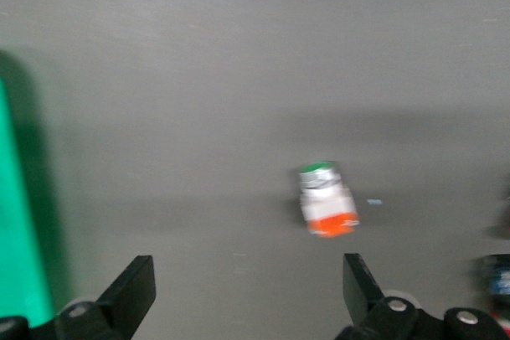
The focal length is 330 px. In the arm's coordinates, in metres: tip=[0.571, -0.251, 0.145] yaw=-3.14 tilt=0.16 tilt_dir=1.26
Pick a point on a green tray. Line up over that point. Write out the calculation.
Green tray: pixel (25, 296)
Spot straight below the gripper: (267, 180)
Offset right in the picture ≈ -0.245 m
Offset up in the picture ≈ -0.113 m
Picture right, in the arm's axes = (cos(yaw), sin(yaw)) = (cos(-3.14), sin(-3.14)) = (-1.000, -0.002)
Picture up, in the arm's axes = (-sin(yaw), cos(yaw)) = (0.002, -1.000)
Move = offset right × picture right + offset up × picture up = -0.245 × (-1.000, -0.002) + (-0.113) × (0.002, -1.000) = (0.245, 0.113) m
New position = tip + move = (0.571, -0.251) + (0.245, 0.113) = (0.816, -0.138) m
Length of the move = √(0.245² + 0.113²) = 0.270 m
Already lined up (within 0.02 m)? 0.270 ≥ 0.02, so no
